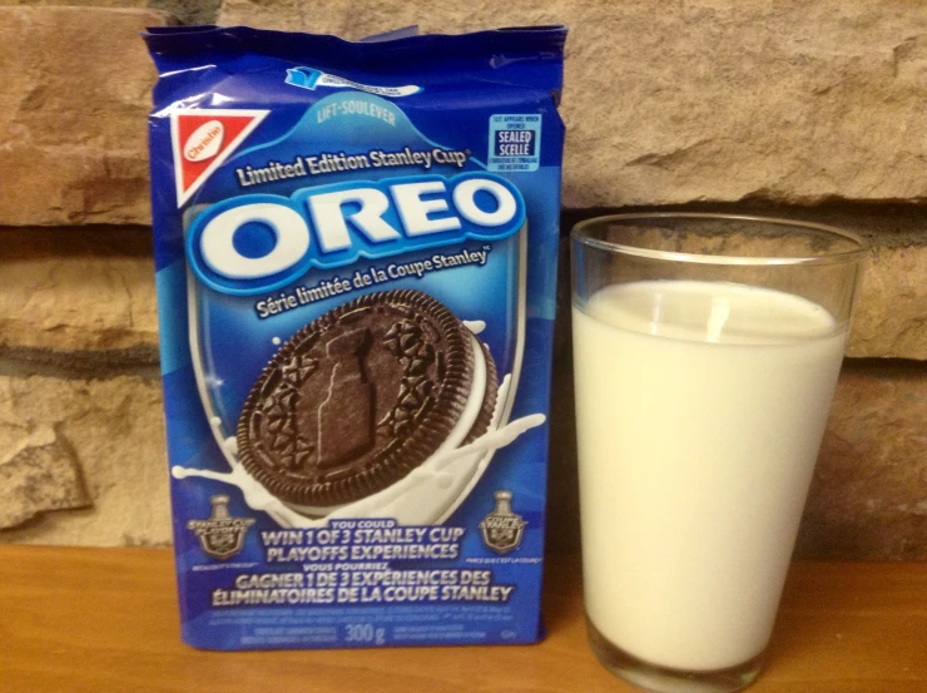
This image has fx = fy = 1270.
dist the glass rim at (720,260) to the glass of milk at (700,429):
2 inches.
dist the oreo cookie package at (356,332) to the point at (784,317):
5 inches.
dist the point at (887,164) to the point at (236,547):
10 inches.
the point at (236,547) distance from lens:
16 inches.
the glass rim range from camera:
14 inches.
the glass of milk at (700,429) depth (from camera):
15 inches.
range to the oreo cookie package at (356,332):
16 inches.
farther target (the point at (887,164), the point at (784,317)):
The point at (887,164).
